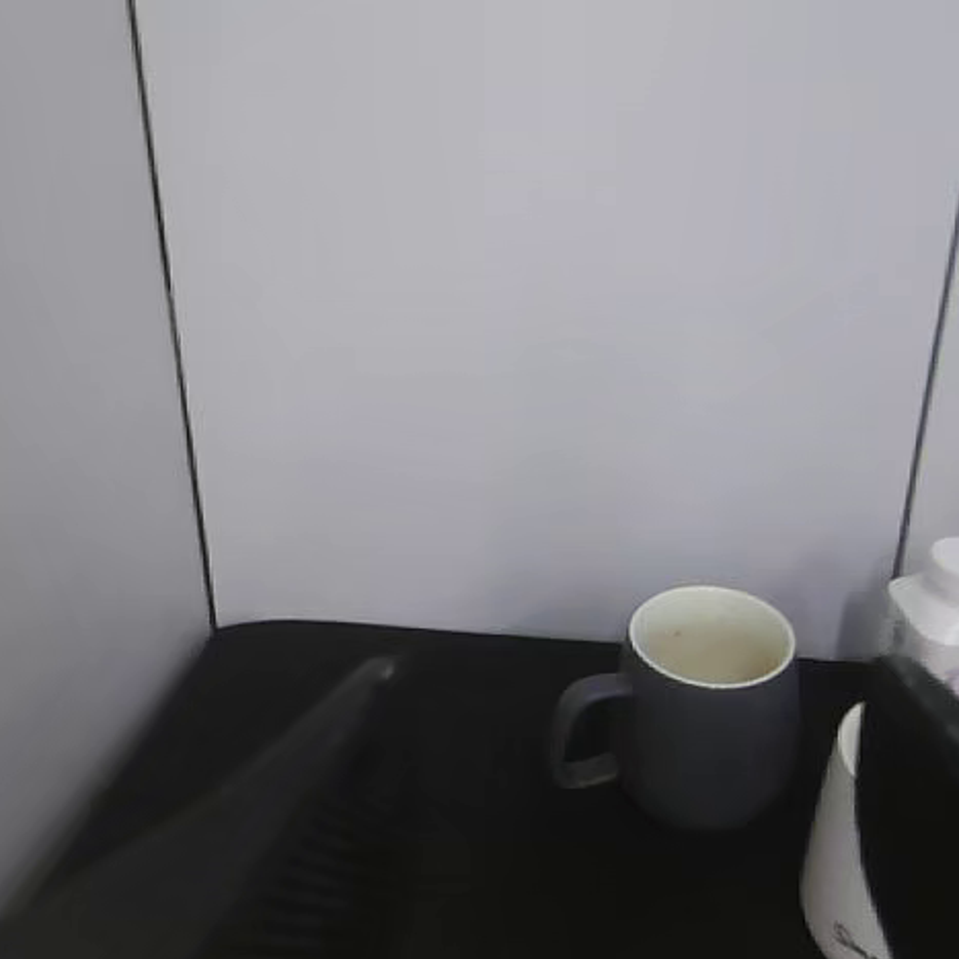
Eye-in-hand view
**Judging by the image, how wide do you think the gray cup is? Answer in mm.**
roughly 89mm

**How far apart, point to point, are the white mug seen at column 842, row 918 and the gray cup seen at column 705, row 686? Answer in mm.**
roughly 98mm

